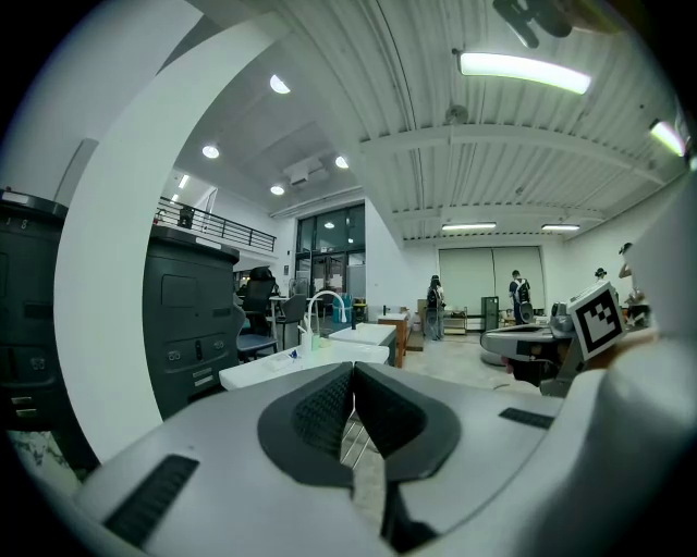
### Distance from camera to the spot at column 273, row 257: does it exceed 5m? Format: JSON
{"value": true}

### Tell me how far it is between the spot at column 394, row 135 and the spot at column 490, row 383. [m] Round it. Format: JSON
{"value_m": 3.1}

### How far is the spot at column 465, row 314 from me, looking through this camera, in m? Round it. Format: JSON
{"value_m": 3.9}

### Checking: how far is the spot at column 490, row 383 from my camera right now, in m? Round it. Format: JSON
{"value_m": 1.4}

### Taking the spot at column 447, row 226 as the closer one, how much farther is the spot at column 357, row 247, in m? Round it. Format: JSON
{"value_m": 2.7}

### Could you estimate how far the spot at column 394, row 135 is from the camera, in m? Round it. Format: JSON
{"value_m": 1.5}

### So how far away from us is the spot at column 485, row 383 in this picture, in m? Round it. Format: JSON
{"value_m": 1.5}

